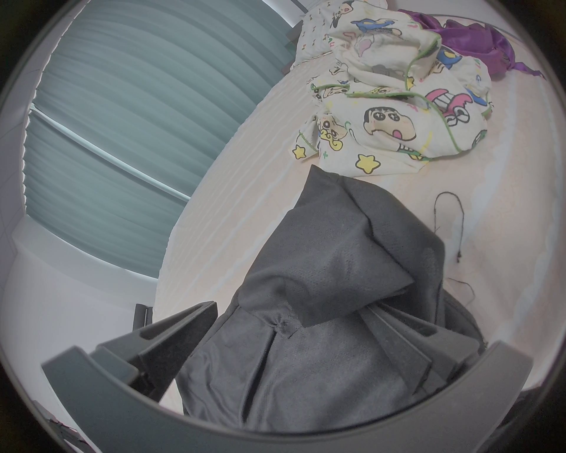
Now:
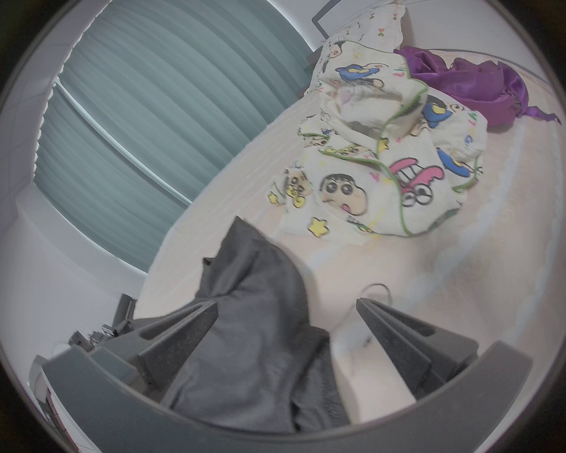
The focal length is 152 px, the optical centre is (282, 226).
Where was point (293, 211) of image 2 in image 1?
[332, 154]
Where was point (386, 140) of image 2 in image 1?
[412, 78]
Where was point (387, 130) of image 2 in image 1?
[411, 70]
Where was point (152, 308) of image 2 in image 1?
[170, 309]
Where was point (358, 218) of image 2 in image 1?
[409, 144]
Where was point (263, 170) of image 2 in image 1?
[271, 140]
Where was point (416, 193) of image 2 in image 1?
[456, 114]
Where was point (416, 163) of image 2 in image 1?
[447, 92]
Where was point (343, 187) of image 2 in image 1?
[390, 115]
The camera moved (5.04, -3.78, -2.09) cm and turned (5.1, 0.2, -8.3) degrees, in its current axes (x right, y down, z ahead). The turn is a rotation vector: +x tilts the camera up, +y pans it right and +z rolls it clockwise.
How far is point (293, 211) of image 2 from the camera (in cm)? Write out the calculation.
In image 1: (332, 154)
Lens distortion: too large to triangulate
Depth ≈ 17.9 cm
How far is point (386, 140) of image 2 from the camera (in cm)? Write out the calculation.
In image 1: (412, 78)
Lens distortion: too large to triangulate
Depth ≈ 11.3 cm
